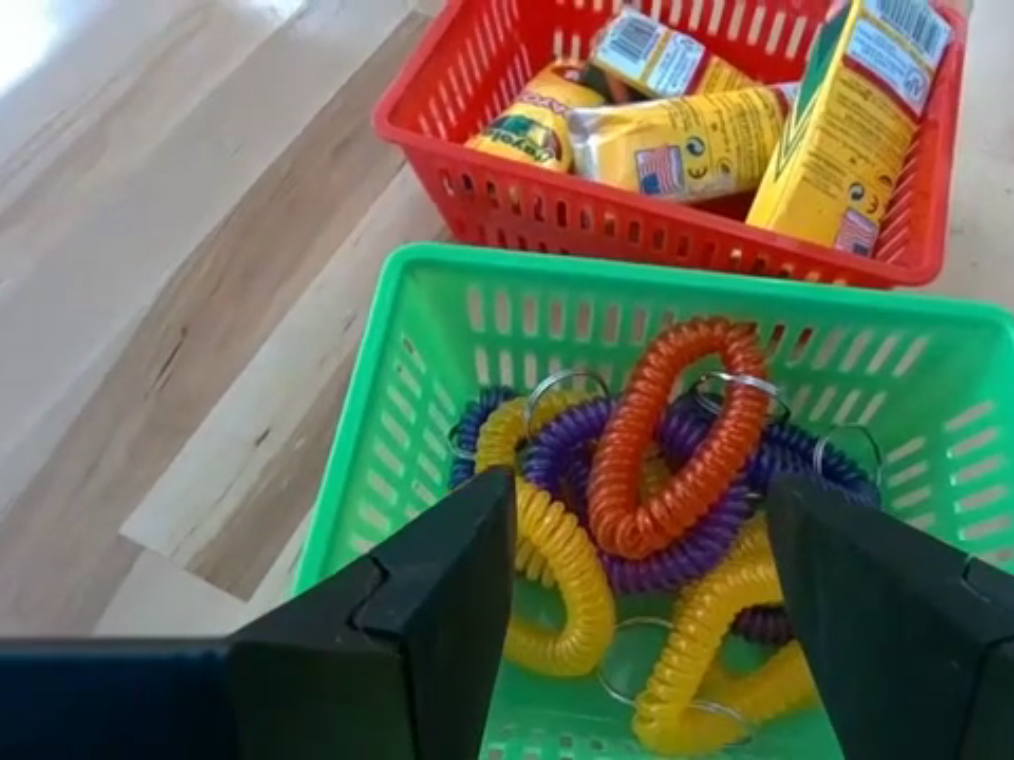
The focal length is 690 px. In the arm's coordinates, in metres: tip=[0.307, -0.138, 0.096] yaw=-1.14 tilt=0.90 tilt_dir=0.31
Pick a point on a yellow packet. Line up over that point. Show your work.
Yellow packet: pixel (522, 136)
Going straight down, the gripper lands at: (593, 580)
Gap right in the image ≈ -0.022 m
Gap up in the image ≈ 0.128 m
Image right, in the arm's axes = (cos(yaw), sin(yaw)) = (cos(-1.14), sin(-1.14)) = (0.418, -0.909)
Image up, in the arm's axes = (-sin(yaw), cos(yaw)) = (0.909, 0.418)
Move = gap right * image right + gap up * image up = -0.022 * (0.418, -0.909) + 0.128 * (0.909, 0.418) = (0.107, 0.074) m
Target = tip + move = (0.307, -0.138) + (0.107, 0.074) = (0.414, -0.064) m
Distance to move = sqrt(0.107^2 + 0.074^2) = 0.130 m
Lined up before the move (within 0.02 m)? 0.130 >= 0.02, so no
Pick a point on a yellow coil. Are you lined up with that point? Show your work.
Yellow coil: pixel (560, 653)
Going straight down, the gripper lands at: (593, 580)
Gap right in the image ≈ -0.005 m
Gap up in the image ≈ -0.012 m
Image right, in the arm's axes = (cos(yaw), sin(yaw)) = (cos(-1.14), sin(-1.14)) = (0.418, -0.909)
Image up, in the arm's axes = (-sin(yaw), cos(yaw)) = (0.909, 0.418)
Move = gap right * image right + gap up * image up = -0.005 * (0.418, -0.909) + (-0.012) * (0.909, 0.418) = (-0.013, 0.000) m
Target = tip + move = (0.307, -0.138) + (-0.013, 0.000) = (0.294, -0.138) m
Distance to move = sqrt((-0.013)^2 + 0.000^2) = 0.013 m
Lined up (within 0.02 m)? 0.013 < 0.02, so yes
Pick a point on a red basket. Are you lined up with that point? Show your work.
Red basket: pixel (514, 203)
Going straight down, the gripper lands at: (593, 580)
Gap right in the image ≈ -0.023 m
Gap up in the image ≈ 0.108 m
Image right, in the arm's axes = (cos(yaw), sin(yaw)) = (cos(-1.14), sin(-1.14)) = (0.418, -0.909)
Image up, in the arm's axes = (-sin(yaw), cos(yaw)) = (0.909, 0.418)
Move = gap right * image right + gap up * image up = -0.023 * (0.418, -0.909) + 0.108 * (0.909, 0.418) = (0.089, 0.066) m
Target = tip + move = (0.307, -0.138) + (0.089, 0.066) = (0.396, -0.072) m
Distance to move = sqrt(0.089^2 + 0.066^2) = 0.111 m
Lined up (within 0.02 m)? 0.111 >= 0.02, so no
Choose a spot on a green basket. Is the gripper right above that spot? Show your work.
Green basket: pixel (894, 362)
Going straight down, the gripper lands at: (593, 580)
Gap right in the image ≈ 0.077 m
Gap up in the image ≈ 0.056 m
Image right, in the arm's axes = (cos(yaw), sin(yaw)) = (cos(-1.14), sin(-1.14)) = (0.418, -0.909)
Image up, in the arm's axes = (-sin(yaw), cos(yaw)) = (0.909, 0.418)
Move = gap right * image right + gap up * image up = 0.077 * (0.418, -0.909) + 0.056 * (0.909, 0.418) = (0.083, -0.047) m
Target = tip + move = (0.307, -0.138) + (0.083, -0.047) = (0.390, -0.185) m
Distance to move = sqrt(0.083^2 + (-0.047)^2) = 0.095 m
Lined up (within 0.02 m)? 0.095 >= 0.02, so no
